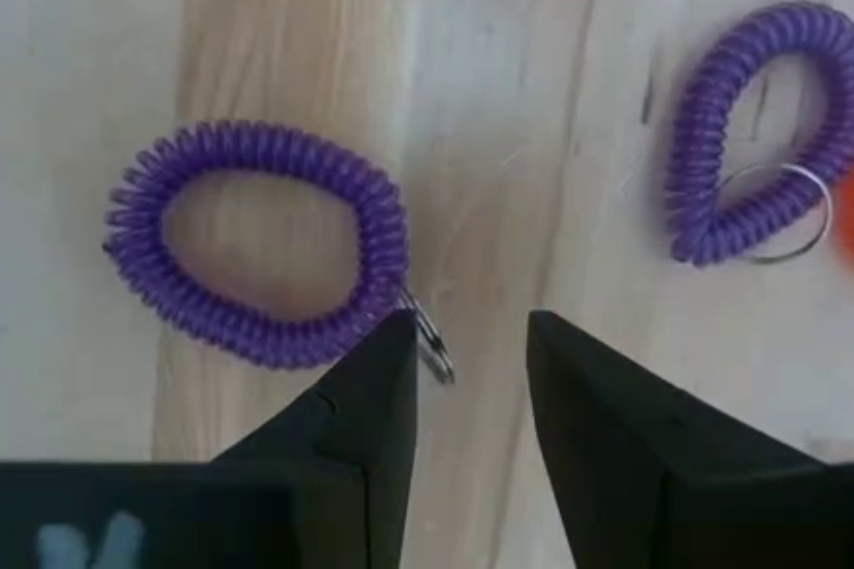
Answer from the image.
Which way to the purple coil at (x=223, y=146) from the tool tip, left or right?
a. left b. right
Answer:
a
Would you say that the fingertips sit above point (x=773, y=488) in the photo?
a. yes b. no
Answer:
a
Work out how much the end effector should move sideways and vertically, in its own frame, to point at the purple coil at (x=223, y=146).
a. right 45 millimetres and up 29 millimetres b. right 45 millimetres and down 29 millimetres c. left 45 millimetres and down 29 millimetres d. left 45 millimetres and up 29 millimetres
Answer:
d
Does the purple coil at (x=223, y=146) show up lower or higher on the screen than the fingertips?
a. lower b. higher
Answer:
b
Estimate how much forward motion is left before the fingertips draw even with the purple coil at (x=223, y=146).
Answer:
17 millimetres
